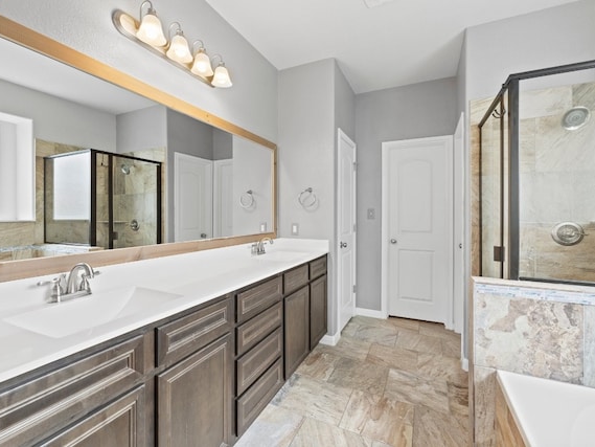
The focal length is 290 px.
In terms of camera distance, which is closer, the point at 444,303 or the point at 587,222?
the point at 587,222

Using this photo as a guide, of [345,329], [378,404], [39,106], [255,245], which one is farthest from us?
[345,329]

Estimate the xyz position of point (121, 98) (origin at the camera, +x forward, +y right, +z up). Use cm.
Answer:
(145, -89, 63)

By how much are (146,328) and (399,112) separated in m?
3.26

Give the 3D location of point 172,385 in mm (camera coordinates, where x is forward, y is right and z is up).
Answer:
(1085, -475, -613)

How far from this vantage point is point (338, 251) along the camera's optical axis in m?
2.78

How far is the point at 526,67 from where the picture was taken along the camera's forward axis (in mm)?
2131

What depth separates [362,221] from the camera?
3470 mm

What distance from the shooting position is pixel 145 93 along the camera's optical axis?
1548 millimetres

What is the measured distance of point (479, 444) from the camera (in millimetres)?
1339

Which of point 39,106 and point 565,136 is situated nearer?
point 39,106

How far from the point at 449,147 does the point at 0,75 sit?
11.0 ft

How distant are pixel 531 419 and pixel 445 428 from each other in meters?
0.80

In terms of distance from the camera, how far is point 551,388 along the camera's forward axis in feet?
3.85

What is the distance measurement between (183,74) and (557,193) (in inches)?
105

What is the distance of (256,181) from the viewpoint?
8.46 ft

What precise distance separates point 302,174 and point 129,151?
1585 mm

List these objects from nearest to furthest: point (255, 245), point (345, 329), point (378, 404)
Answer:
point (378, 404)
point (255, 245)
point (345, 329)

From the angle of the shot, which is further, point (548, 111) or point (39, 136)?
point (548, 111)

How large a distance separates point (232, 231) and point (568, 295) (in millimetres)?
1969

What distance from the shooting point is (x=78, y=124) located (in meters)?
1.30

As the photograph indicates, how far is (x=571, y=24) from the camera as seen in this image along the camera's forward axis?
2033mm

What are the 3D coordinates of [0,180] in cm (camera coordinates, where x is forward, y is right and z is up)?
(107, -112, 16)
